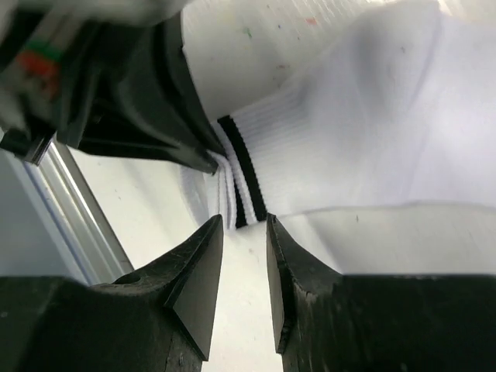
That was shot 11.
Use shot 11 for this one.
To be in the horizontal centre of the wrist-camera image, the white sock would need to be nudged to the left.
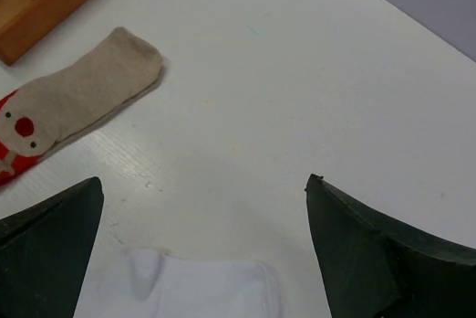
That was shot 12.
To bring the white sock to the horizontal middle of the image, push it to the right.
